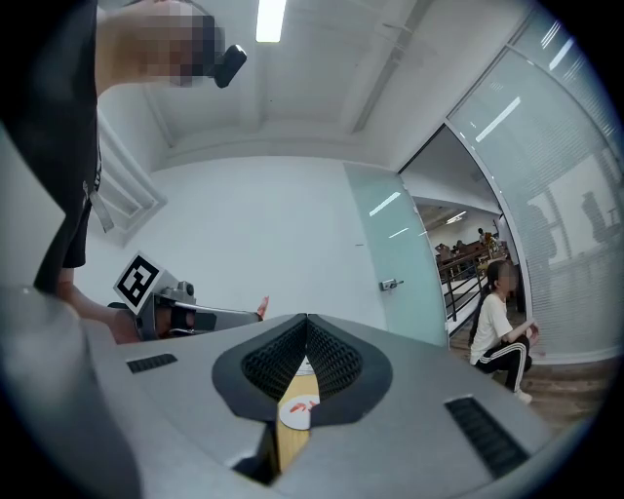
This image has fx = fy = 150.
Question: How much farther off is pixel (380, 152) than pixel (352, 291), in cm? No need to be exact. Tell me briefly.
Answer: Just about 74 centimetres.

Question: Is pixel (286, 139) further back in the scene than pixel (244, 175)? (yes/no)
Answer: Yes

Question: How far is pixel (352, 291) located from pixel (244, 175), in cm? No need to be exact. Tell me briefly.
Answer: Around 148 centimetres, point to point.

Question: In this photo, does pixel (341, 231) lie less than 60 centimetres from the point the shot was taken from? (yes/no)
Answer: No

Question: How far is pixel (418, 326) from where the picture was taken, in cm? No need to be exact. Answer in a sentence.
Answer: Pixel (418, 326) sits about 110 centimetres away.

Question: i need the depth for pixel (435, 325)
Answer in cm. No need to be exact. Tell me briefly.
Answer: 114 centimetres from the camera.

Question: How far from pixel (286, 139) is pixel (435, 325), in cm? No need to be exact. Tell me briefly.
Answer: Roughly 291 centimetres.

